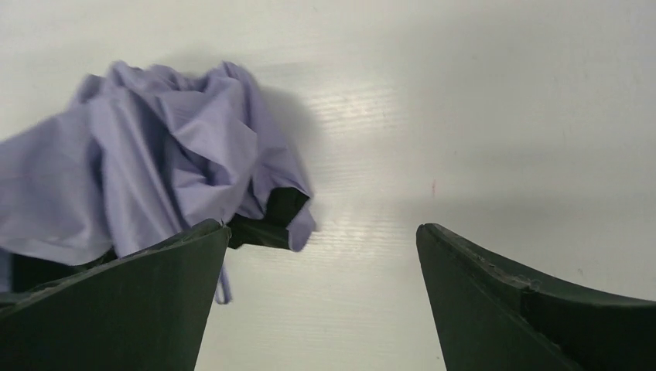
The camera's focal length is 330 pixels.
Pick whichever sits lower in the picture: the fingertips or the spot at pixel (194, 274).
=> The spot at pixel (194, 274)
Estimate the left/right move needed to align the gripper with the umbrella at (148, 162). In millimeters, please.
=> Left by 112 millimeters
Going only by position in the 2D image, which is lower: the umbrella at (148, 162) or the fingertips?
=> The fingertips
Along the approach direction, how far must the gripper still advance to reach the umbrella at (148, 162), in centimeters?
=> 6.6 centimeters
